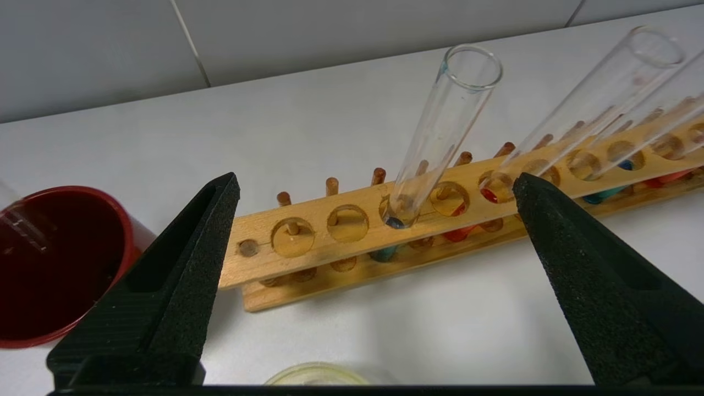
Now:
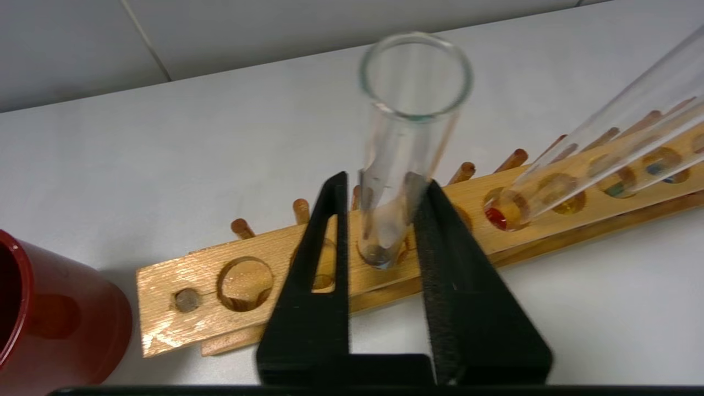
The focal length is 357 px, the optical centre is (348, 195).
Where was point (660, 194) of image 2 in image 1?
[620, 179]
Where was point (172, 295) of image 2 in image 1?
[237, 243]
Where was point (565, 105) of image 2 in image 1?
[553, 112]
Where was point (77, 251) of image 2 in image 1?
hidden
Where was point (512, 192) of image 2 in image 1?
[501, 174]
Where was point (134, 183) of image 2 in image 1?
[182, 172]
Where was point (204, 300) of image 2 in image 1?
[261, 248]
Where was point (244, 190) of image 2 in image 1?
[276, 178]
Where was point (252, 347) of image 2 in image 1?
[286, 306]
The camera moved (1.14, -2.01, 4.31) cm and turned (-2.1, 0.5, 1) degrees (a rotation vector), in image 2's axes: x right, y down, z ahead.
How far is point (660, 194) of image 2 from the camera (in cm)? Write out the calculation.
Match in image 1: (620, 179)
Lens distortion: small
Corrected for the turn = (620, 179) rotated by (2.1, -0.5, -1) degrees = (615, 161)
Disparity in x = 615 − 660 = -45 px
Pixels from centre = 615 − 348 = 267 px
Depth = (focal length × move right − pixels from centre × move ahead) ÷ disparity = (357 × 1.14 − 267 × 4.31) ÷ (-45) = (406.98 − 1150.77) ÷ (-45) = -743.79 ÷ (-45) = 16.5 cm
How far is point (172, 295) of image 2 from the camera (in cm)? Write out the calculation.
Match in image 1: (237, 243)
Lens distortion: small
Corrected for the turn = (237, 243) rotated by (2.1, -0.5, -1) degrees = (235, 232)
Disparity in x = 235 − 172 = 63 px
Pixels from centre = 235 − 348 = -113 px
Depth = (focal length × move right − pixels from centre × move ahead) ÷ disparity = (357 × 1.14 − (-113) × 4.31) ÷ 63 = (406.98 − (-487.03)) ÷ 63 = 894.01 ÷ 63 = 14.2 cm
